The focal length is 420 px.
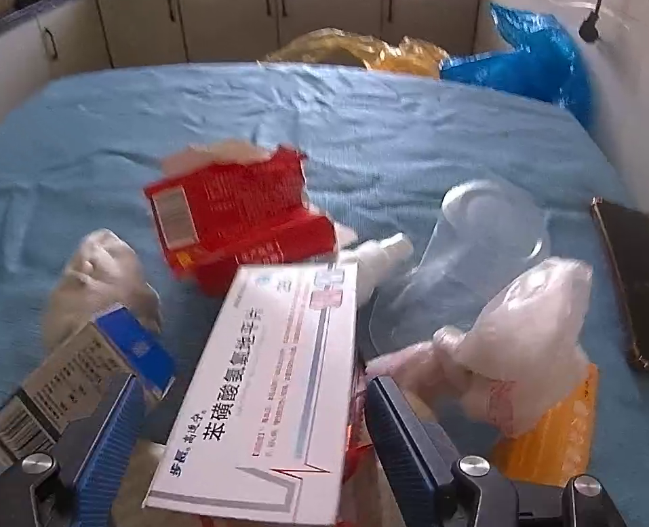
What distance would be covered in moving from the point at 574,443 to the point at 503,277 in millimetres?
76

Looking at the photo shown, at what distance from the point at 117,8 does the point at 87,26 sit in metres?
0.137

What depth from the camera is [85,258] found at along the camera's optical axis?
16.3cm

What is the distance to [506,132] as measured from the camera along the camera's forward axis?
1.225ft

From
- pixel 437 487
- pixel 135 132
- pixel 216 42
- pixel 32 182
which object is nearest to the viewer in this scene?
pixel 437 487

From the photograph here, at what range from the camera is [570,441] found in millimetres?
136

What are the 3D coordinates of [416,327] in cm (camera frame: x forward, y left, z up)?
(21.0, -4.8, -3.3)

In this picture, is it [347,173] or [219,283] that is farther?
[347,173]

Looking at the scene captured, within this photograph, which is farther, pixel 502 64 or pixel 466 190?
pixel 502 64

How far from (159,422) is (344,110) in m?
0.314

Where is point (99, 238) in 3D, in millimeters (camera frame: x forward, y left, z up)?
(175, 105, 12)

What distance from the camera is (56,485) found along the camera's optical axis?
0.193 ft

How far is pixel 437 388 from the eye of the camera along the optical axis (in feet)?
0.453

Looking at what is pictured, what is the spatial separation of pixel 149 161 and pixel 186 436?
26.3 centimetres

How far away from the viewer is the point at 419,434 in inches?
3.44

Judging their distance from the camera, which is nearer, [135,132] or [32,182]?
[32,182]

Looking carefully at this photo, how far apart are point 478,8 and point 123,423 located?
5.046 feet

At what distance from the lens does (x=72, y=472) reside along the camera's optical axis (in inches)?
2.45

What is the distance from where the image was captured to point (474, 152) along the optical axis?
1.113 feet

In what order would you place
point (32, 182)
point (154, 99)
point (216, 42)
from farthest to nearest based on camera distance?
1. point (216, 42)
2. point (154, 99)
3. point (32, 182)

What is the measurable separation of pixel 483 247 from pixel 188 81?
400 mm

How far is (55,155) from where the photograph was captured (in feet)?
1.036

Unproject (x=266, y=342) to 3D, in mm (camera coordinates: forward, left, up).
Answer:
(133, 19, -26)
